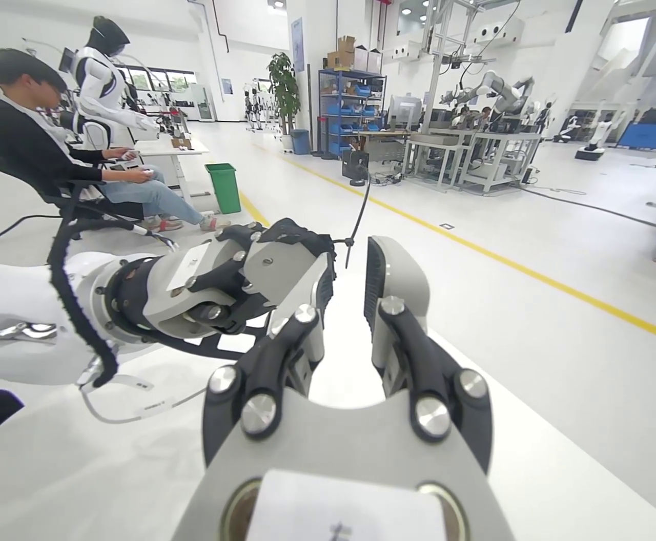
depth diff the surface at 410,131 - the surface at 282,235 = 3.80 metres
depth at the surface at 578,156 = 5.39 metres
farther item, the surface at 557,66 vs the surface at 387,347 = the surface at 557,66
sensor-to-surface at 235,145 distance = 5.13 metres
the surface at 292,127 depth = 5.13 metres
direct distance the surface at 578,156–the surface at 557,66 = 2.03 metres
